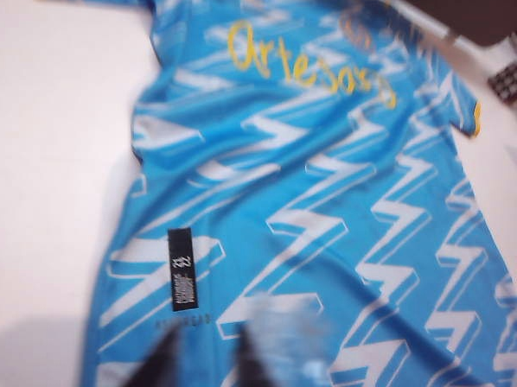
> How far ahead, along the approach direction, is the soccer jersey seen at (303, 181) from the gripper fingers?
25.3 cm.
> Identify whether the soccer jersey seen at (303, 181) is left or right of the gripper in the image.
Right.
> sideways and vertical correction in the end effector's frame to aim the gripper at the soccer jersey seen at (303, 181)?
5.8 cm right, 9.8 cm down.
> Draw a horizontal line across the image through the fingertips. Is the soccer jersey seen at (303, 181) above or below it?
Above.
